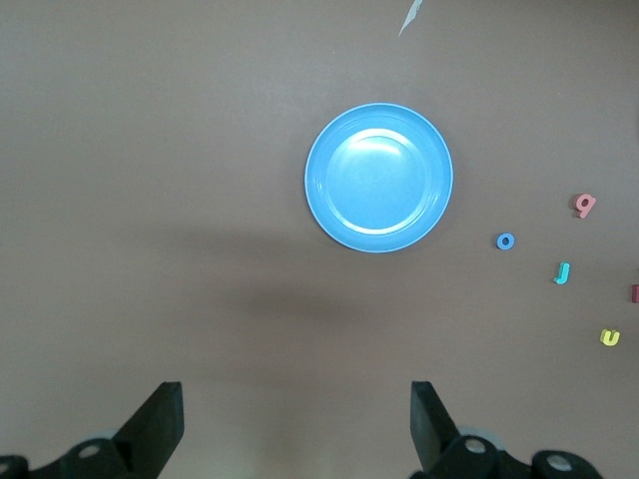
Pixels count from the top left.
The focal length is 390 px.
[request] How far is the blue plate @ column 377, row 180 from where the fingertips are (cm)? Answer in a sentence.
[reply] Right now, the blue plate @ column 377, row 180 is 40.4 cm from the gripper tips.
